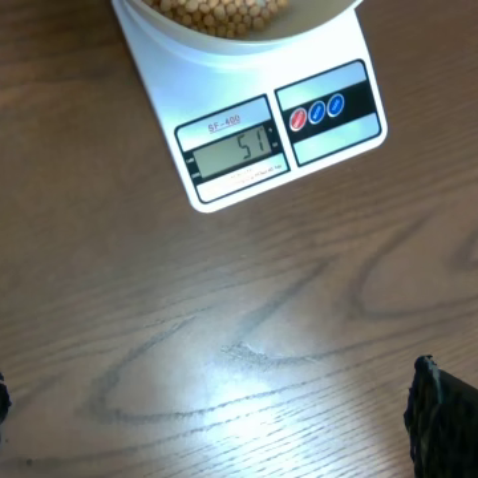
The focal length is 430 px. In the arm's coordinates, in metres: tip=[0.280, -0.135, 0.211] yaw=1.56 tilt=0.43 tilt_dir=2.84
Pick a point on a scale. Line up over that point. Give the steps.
Scale: at (270, 113)
Where the gripper would land: (170, 272)
Offset right in the image ≈ 0.065 m
Offset up in the image ≈ 0.111 m
Image right, in the arm's axes = (cos(yaw), sin(yaw)) = (cos(1.56), sin(1.56)) = (0.011, 1.000)
Image up, in the arm's axes = (-sin(yaw), cos(yaw)) = (-1.000, 0.011)
Move = offset right × image right + offset up × image up = 0.065 × (0.011, 1.000) + 0.111 × (-1.000, 0.011) = (-0.110, 0.066) m
New position = tip + move = (0.280, -0.135) + (-0.110, 0.066) = (0.170, -0.069) m
Distance to move = √((-0.110)² + 0.066²) = 0.128 m
Already lined up (within 0.02 m)? 0.128 ≥ 0.02, so no
